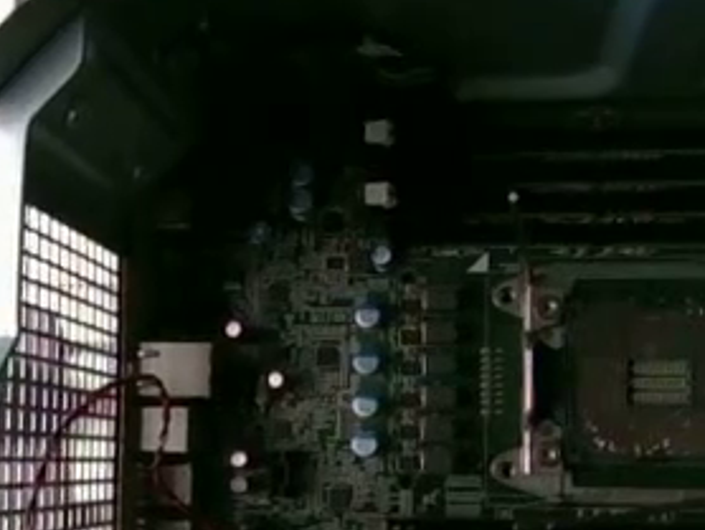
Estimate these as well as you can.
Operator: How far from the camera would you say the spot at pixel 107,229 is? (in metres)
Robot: 0.283 meters
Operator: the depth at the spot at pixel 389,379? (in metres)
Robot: 0.302 meters
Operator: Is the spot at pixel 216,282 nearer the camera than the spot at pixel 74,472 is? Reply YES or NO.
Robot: NO
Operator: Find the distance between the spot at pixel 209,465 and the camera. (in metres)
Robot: 0.299 meters
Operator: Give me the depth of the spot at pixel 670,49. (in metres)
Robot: 0.278 meters
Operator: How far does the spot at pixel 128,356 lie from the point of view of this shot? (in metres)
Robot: 0.286 meters
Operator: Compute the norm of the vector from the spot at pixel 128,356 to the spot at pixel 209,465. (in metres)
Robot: 0.042 meters
